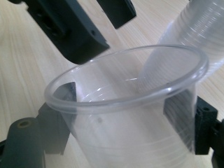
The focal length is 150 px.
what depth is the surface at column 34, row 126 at 7 centimeters.
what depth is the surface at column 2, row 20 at 25 centimeters.
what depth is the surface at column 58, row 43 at 8 centimeters.
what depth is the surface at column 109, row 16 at 14 centimeters.
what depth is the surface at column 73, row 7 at 7 centimeters.
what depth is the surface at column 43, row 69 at 21 centimeters.
